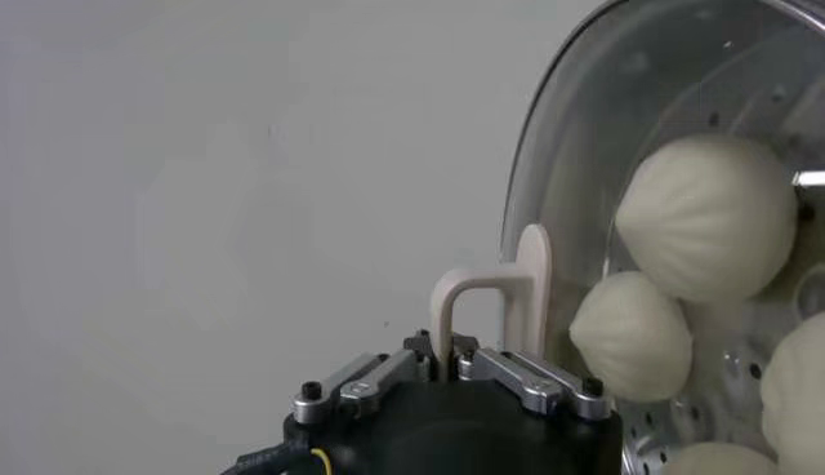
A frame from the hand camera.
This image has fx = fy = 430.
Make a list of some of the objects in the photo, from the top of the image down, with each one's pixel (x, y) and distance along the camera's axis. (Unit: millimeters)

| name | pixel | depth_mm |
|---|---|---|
| white steamed bun | [707, 218] | 173 |
| white steamed bun | [632, 336] | 232 |

